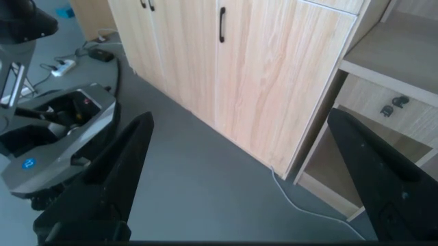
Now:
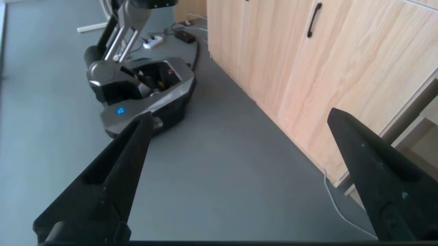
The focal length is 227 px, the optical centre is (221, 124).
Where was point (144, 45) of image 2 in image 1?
[53, 73]
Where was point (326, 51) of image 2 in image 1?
[241, 54]
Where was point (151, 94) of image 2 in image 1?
[69, 132]
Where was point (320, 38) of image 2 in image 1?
[233, 42]
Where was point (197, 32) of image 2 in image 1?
[114, 48]
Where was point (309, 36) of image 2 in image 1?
[222, 41]
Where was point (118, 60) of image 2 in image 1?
[8, 103]
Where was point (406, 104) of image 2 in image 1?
[322, 95]
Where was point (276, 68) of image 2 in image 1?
[201, 76]
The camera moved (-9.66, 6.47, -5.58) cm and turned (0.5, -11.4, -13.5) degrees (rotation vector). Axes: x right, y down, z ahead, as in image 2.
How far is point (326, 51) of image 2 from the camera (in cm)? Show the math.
Match in image 1: (241, 54)
Lens distortion: small
Corrected for the turn = (241, 54) rotated by (-0.5, 11.4, 13.5) degrees = (304, 65)
Parallax in x = 304 - 326 = -22 px
Pixels from centre = 304 - 221 = 83 px
Depth = (focal length * move right - pixels from centre * move ahead) / parallax = (227 * (-9.66) - 83 * (-5.58)) / (-22) = (-2192.82 - (-463.14)) / (-22) = -1729.68 / (-22) = 78.6 cm
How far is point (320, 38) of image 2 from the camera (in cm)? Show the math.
Match in image 1: (233, 42)
Lens distortion: small
Corrected for the turn = (233, 42) rotated by (-0.5, 11.4, 13.5) degrees = (298, 52)
Parallax in x = 298 - 320 = -22 px
Pixels from centre = 298 - 221 = 77 px
Depth = (focal length * move right - pixels from centre * move ahead) / parallax = (227 * (-9.66) - 77 * (-5.58)) / (-22) = (-2192.82 - (-429.66)) / (-22) = -1763.16 / (-22) = 80.1 cm
